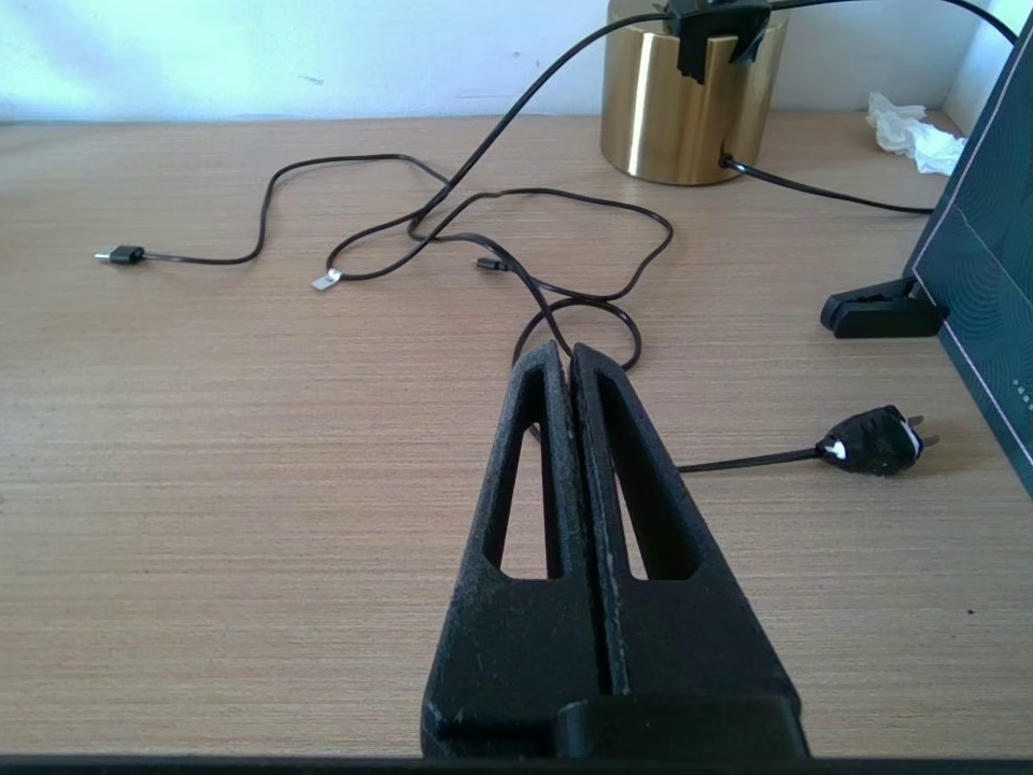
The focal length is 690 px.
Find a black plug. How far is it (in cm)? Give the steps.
Location: (871, 445)
Edges: (826, 460), (915, 431)
Span in the image = √((915 - 826)² + (460 - 431)²) = 94 px
Actual span ≈ 4.5 cm
Depth = focal length × actual span / span in the image = 690 × 4.5 / 94 = 33.0 cm
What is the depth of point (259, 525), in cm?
31.3
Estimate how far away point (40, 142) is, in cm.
55.2
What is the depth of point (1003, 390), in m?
0.338
